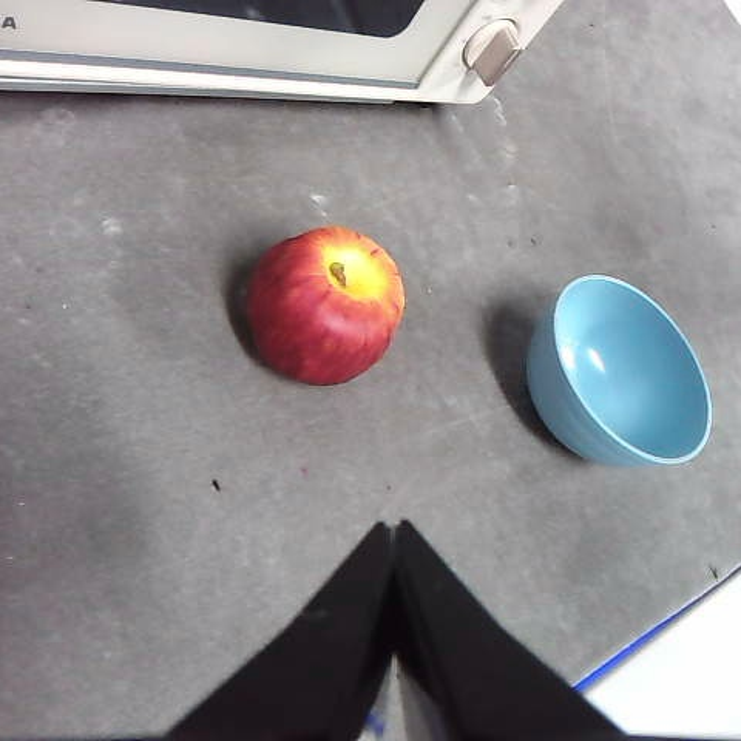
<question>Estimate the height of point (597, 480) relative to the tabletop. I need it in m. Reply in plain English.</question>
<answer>Measured up from the tabletop, point (597, 480) is at 0.000 m.</answer>
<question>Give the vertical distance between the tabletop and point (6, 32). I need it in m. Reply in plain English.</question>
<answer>Measured up from the tabletop, point (6, 32) is at 0.049 m.</answer>
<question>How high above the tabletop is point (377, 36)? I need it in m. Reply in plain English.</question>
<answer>Measured up from the tabletop, point (377, 36) is at 0.071 m.</answer>
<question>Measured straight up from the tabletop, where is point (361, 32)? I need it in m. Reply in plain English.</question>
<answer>Measured up from the tabletop, point (361, 32) is at 0.071 m.</answer>
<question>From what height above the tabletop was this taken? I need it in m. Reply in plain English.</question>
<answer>The lens's height over the tabletop is 0.300 m.</answer>
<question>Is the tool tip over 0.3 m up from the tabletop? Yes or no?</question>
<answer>No.</answer>
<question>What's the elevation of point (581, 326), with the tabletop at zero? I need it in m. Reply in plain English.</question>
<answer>Measured up from the tabletop, point (581, 326) is at 0.021 m.</answer>
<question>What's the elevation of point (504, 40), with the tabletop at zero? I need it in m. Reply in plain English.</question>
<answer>Relative to the tabletop, the height of point (504, 40) is 0.092 m.</answer>
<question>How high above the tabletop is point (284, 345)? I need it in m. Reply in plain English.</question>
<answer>Point (284, 345) is 0.038 m above the tabletop.</answer>
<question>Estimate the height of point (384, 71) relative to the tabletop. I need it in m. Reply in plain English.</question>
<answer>Relative to the tabletop, the height of point (384, 71) is 0.047 m.</answer>
